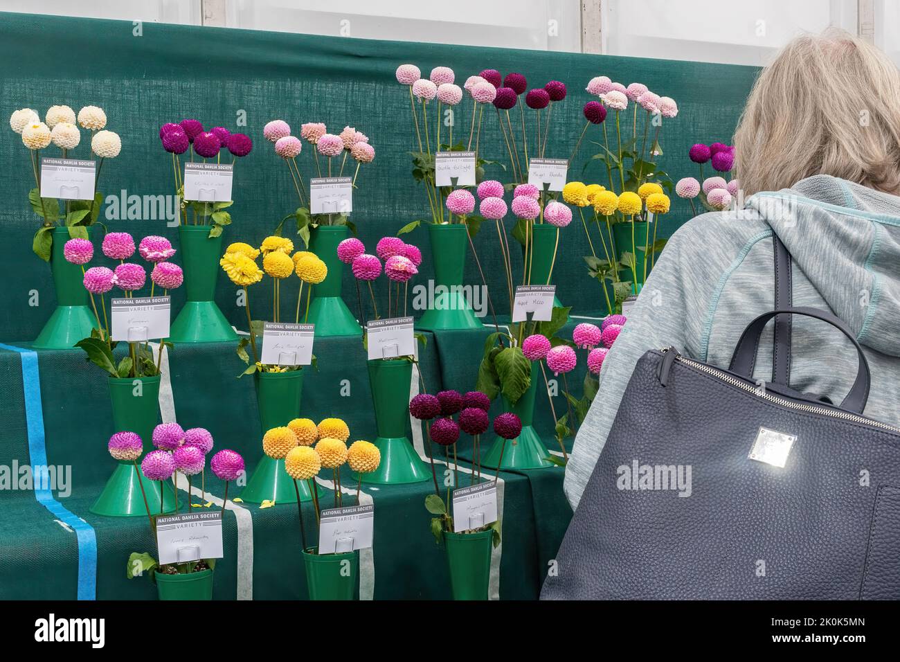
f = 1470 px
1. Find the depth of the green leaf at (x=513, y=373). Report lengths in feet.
9.2
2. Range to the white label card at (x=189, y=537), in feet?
7.7
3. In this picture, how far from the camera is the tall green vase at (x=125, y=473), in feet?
8.5
